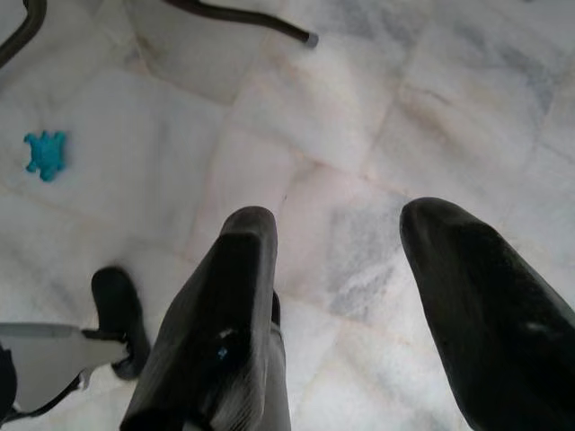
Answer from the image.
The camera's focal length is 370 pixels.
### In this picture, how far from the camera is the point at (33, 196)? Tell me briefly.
The point at (33, 196) sits 65.5 centimetres from the camera.

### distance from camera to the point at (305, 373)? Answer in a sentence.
The distance from the camera to the point at (305, 373) comes out to 62.8 centimetres.

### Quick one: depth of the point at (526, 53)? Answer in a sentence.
The z-distance from the camera to the point at (526, 53) is 71.7 centimetres.

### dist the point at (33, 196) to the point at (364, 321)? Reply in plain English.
Straight-line distance, the point at (33, 196) to the point at (364, 321): 63.9 centimetres.

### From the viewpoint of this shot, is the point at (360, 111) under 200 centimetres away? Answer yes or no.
Yes.

